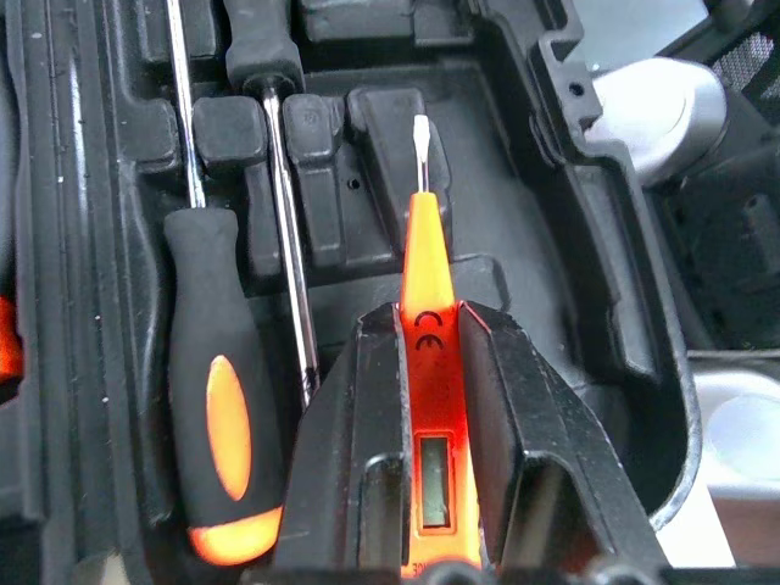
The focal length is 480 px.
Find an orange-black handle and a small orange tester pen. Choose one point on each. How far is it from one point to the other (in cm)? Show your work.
Orange-black handle: at (213, 404), depth: about 10.6 cm
Small orange tester pen: at (427, 294), depth: about 9.8 cm
Gap in the image plane: about 5.2 cm
Depth gap = 10.6 - 9.8 = 0.8 cm
Distance = sqrt(gap in the image plane^2 + depth gap^2) = sqrt(5.2^2 + 0.8^2) = 5.3 cm
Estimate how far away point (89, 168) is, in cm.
11.4
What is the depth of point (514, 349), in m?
0.077
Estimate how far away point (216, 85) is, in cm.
14.5
